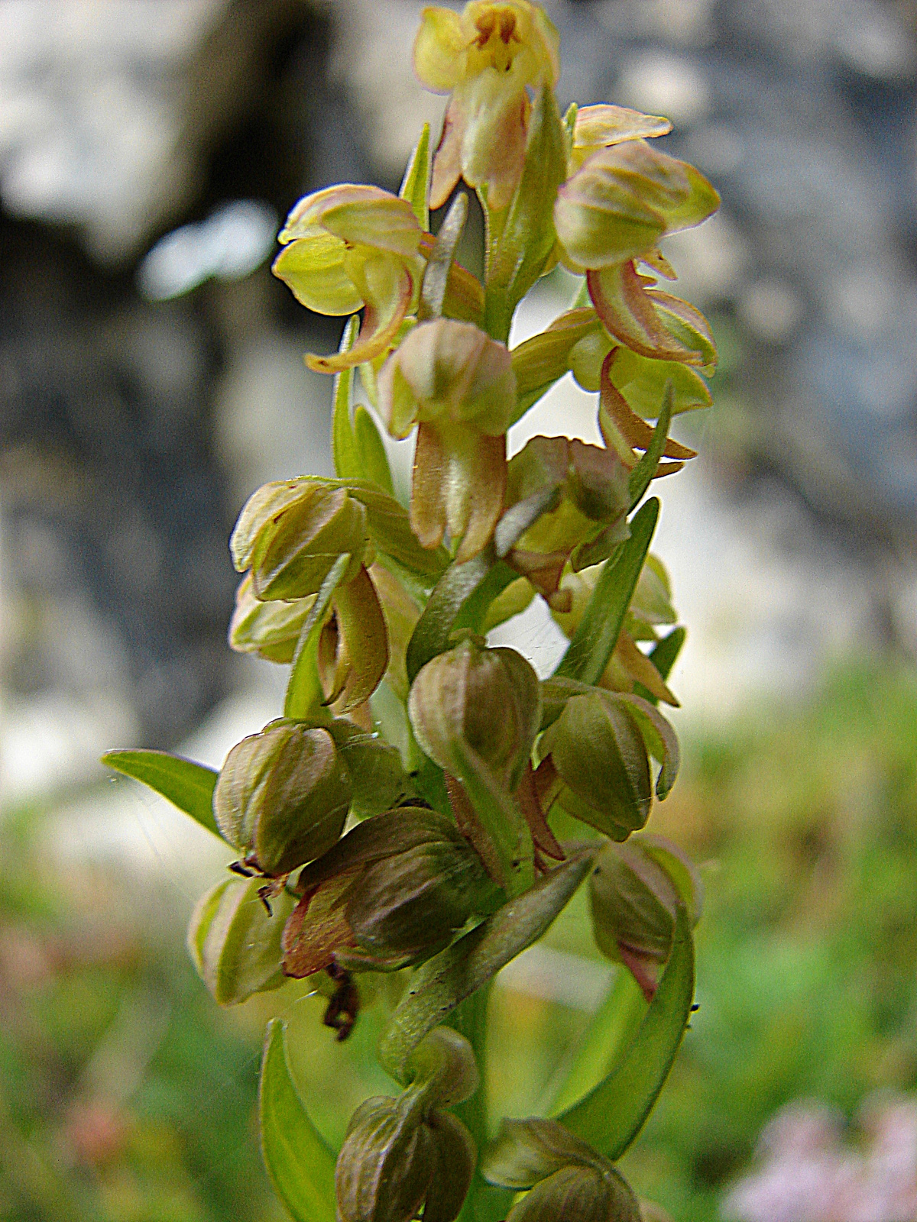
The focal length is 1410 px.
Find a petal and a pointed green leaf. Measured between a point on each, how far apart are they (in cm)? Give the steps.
Petal: pixel (358, 643), depth ~ 5.8 cm
Pointed green leaf: pixel (526, 218), depth ~ 5.8 cm
Offset in the image plane ~ 1.9 cm
Depth offset = 5.8 - 5.8 = 0.0 cm
Total distance = sqrt(offset in the image plane**2 + depth offset**2) = sqrt(1.9**2 + 0.0**2) = 1.9 cm
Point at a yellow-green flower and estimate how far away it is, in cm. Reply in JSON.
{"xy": [452, 428], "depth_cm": 5.6}
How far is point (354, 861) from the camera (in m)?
0.055
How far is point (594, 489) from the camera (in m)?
0.053
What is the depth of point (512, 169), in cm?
5.7
